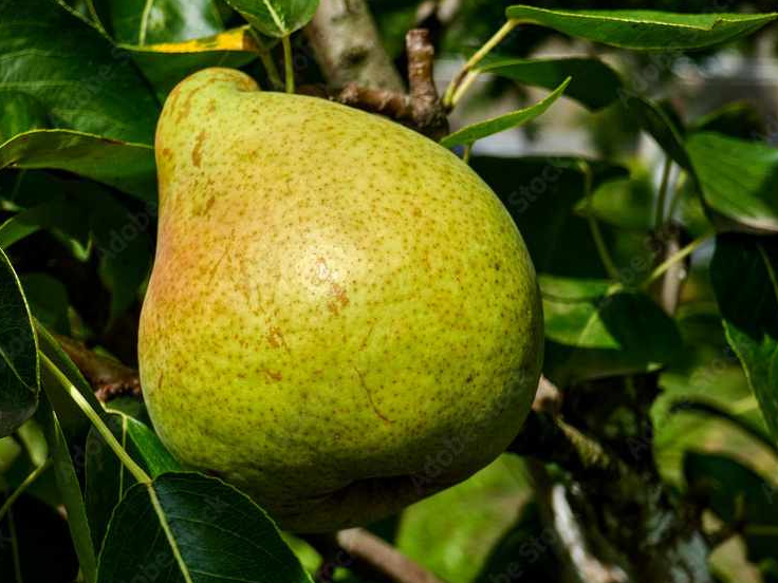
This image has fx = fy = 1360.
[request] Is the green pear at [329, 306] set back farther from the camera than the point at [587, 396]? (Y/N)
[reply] N
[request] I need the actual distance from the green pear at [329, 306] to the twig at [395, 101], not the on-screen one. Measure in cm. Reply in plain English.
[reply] The distance from the green pear at [329, 306] to the twig at [395, 101] is 7.0 cm.
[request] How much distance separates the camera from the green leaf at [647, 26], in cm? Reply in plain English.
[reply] The camera is separated from the green leaf at [647, 26] by 28.2 cm.
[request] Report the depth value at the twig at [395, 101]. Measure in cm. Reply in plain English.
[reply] The twig at [395, 101] lies at roughly 30.3 cm from the camera.
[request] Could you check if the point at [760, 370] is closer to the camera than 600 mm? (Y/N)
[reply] Y
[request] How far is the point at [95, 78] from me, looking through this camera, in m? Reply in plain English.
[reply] The range from the camera to the point at [95, 78] is 0.301 m.
